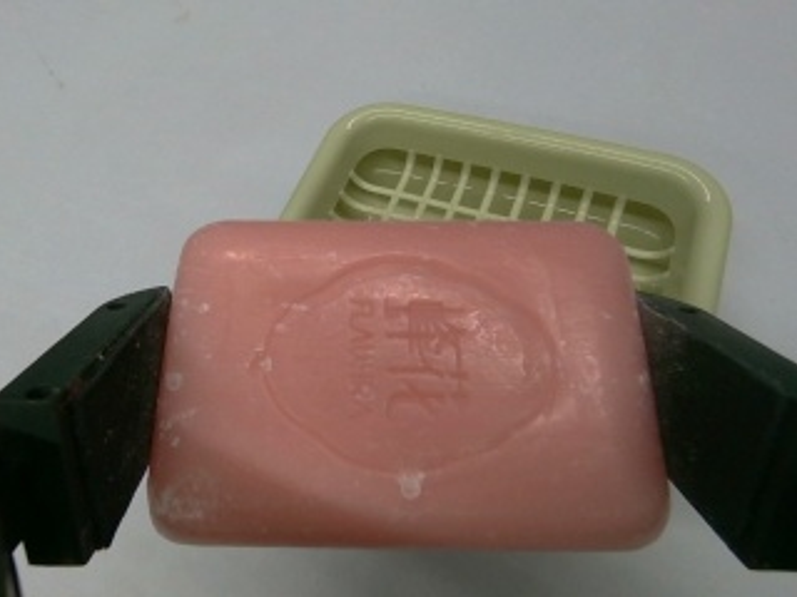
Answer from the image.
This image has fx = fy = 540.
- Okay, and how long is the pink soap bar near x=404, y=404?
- roughly 7.4 centimetres
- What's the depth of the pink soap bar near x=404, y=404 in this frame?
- roughly 7.9 centimetres
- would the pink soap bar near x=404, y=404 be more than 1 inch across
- yes
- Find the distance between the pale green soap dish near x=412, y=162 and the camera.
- roughly 18.9 centimetres
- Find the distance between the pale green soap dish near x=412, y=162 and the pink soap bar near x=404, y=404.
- roughly 12.7 centimetres
